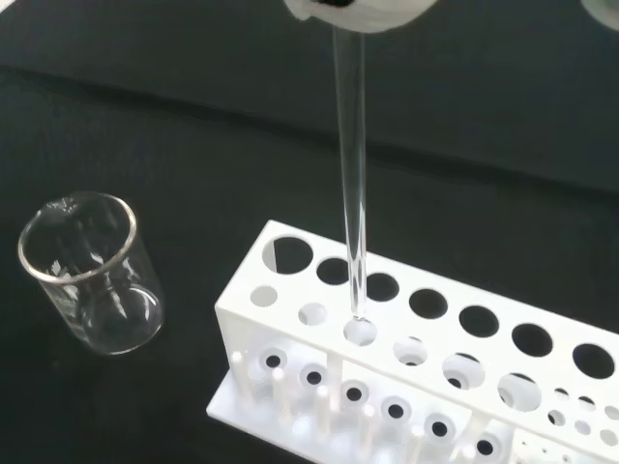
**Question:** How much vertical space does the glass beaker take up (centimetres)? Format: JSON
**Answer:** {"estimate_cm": 9.9}

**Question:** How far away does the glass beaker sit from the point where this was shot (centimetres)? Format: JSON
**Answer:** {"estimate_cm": 40.8}

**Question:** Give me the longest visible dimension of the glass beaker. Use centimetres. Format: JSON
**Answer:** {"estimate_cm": 11.7}

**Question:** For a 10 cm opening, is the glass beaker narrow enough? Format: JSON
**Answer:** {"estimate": true}

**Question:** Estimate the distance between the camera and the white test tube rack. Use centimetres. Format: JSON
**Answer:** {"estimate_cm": 31.0}

